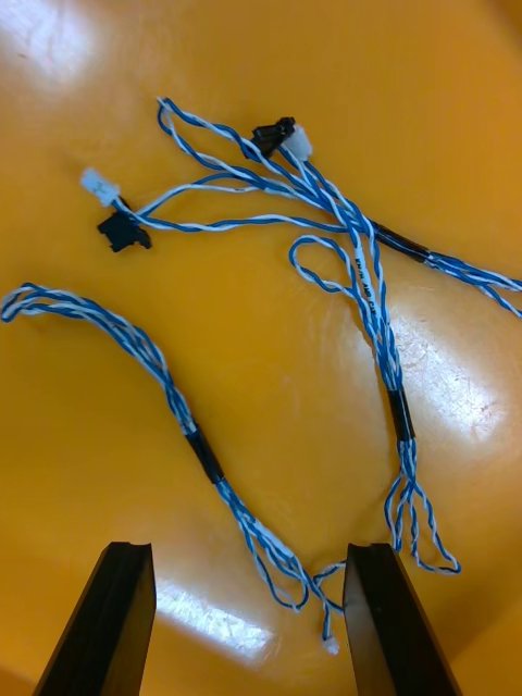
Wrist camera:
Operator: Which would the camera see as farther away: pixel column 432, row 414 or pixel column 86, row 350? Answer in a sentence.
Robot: When pixel column 432, row 414 and pixel column 86, row 350 are compared by camera distance, the farther is pixel column 432, row 414.
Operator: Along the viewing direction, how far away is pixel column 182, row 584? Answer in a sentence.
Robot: Pixel column 182, row 584 is at a depth of 153 mm.
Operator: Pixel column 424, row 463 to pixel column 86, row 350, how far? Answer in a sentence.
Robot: The straight-line distance between pixel column 424, row 463 and pixel column 86, row 350 is 122 mm.
